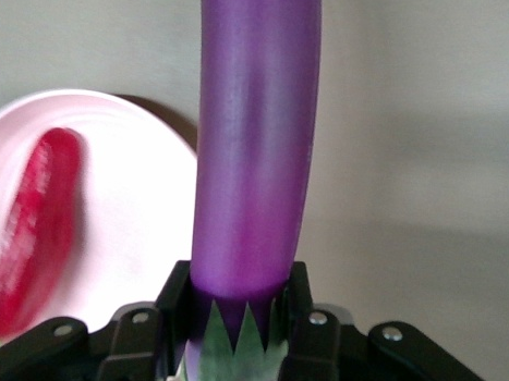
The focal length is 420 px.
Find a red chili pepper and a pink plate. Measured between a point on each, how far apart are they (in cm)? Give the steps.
Red chili pepper: at (38, 235), depth ≈ 25.3 cm
Pink plate: at (137, 176), depth ≈ 27.5 cm
Gap in the image plane ≈ 6.3 cm
Depth gap = 27.5 − 25.3 = 2.2 cm
Total distance = √(gap in the image plane² + depth gap²) = √(6.3² + 2.2²) = 6.7 cm
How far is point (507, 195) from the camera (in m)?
0.238
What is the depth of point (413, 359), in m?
0.099
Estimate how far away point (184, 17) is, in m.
0.262
